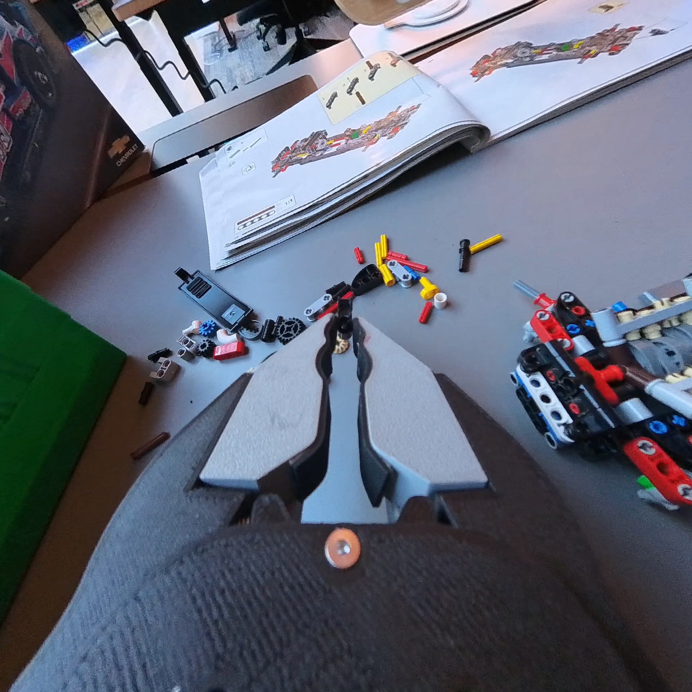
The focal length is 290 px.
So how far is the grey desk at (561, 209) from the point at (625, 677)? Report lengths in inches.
9.6
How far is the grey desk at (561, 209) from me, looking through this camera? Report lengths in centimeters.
20.4
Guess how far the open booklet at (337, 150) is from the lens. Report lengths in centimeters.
28.9
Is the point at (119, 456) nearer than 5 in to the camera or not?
no
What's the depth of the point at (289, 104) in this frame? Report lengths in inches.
15.4
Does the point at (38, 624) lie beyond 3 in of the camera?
yes
